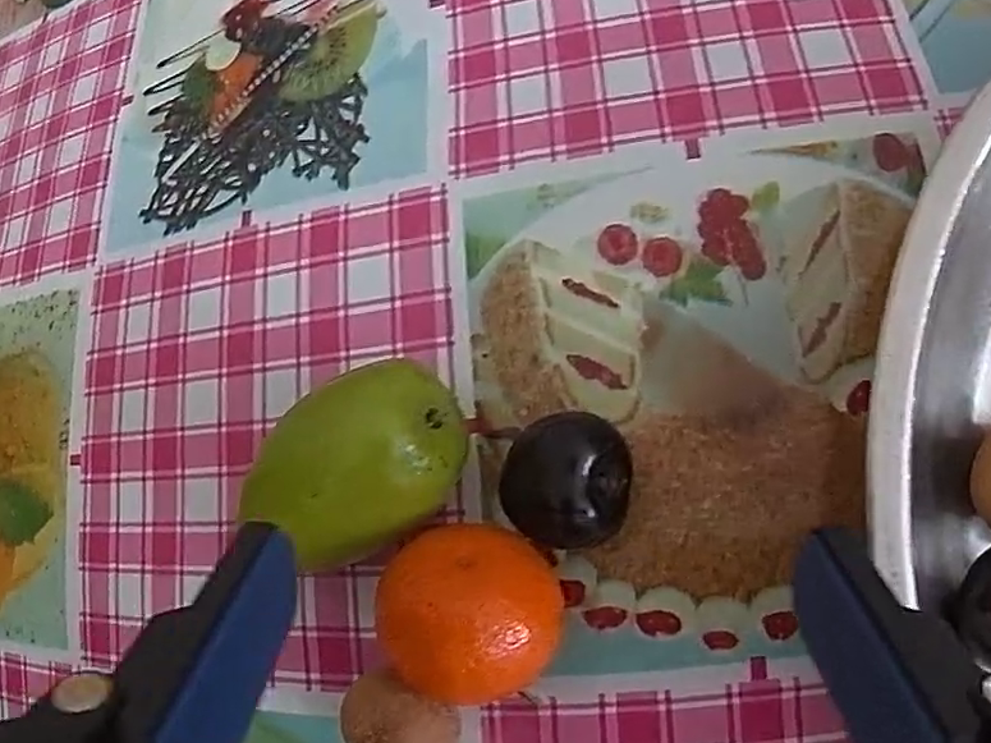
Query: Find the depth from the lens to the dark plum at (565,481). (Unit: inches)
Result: 6 in
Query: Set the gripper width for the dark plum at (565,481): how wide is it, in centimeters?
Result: 3 cm
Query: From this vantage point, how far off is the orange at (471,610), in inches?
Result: 5 in
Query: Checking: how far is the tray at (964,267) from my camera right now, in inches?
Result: 6 in
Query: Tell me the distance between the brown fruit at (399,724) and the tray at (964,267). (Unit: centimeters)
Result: 15 cm
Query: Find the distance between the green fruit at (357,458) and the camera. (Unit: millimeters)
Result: 152 mm
